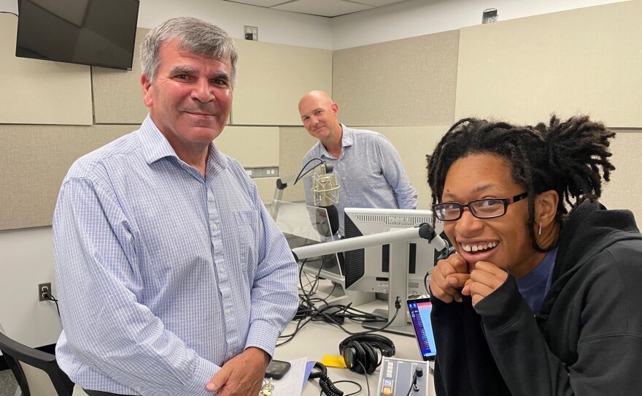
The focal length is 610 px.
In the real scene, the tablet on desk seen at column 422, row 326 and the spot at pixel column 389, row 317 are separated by 0.29 meters, point to point.
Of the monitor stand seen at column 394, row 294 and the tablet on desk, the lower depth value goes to the tablet on desk.
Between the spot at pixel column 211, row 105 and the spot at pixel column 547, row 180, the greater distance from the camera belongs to the spot at pixel column 211, row 105.
